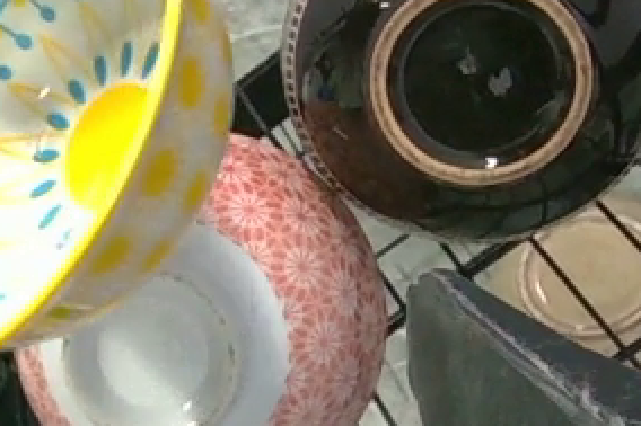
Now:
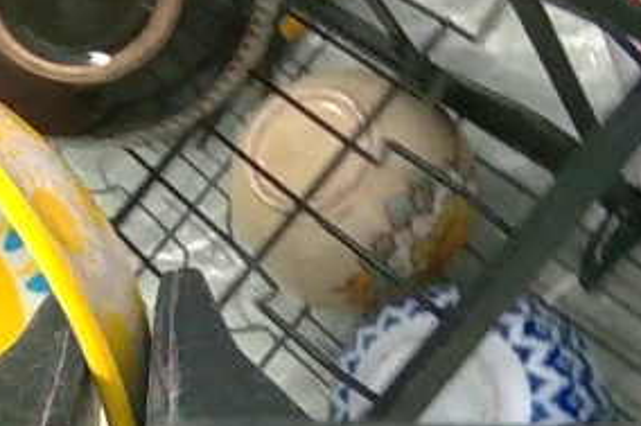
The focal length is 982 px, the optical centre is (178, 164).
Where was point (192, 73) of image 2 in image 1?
[548, 197]
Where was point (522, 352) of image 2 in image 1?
out of view
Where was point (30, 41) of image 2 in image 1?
[409, 126]
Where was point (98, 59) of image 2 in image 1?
[469, 163]
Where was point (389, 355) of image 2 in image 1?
out of view
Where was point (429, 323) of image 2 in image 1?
out of view
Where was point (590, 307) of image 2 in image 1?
out of view
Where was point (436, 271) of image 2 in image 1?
out of view
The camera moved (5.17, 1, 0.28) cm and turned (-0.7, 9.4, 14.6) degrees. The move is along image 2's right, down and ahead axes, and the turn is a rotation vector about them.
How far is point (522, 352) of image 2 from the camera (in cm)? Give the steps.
In image 1: out of view, so can't triangulate
Depth: about 36.7 cm
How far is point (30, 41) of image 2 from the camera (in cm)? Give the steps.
In image 1: (409, 126)
Lens distortion: small
Without the rotation = (409, 126) rotated by (0.7, -9.4, -14.6) degrees = (228, 80)
Disparity in x = 228 - 30 = 198 px
Pixels from centre = 228 - 178 = 50 px
Depth = (focal length * move right - pixels from centre * move ahead) / disparity = (982 * 5.17 - 50 * 0.28) / 198 = (5076.94 - 14) / 198 = 5062.94 / 198 = 25.6 cm
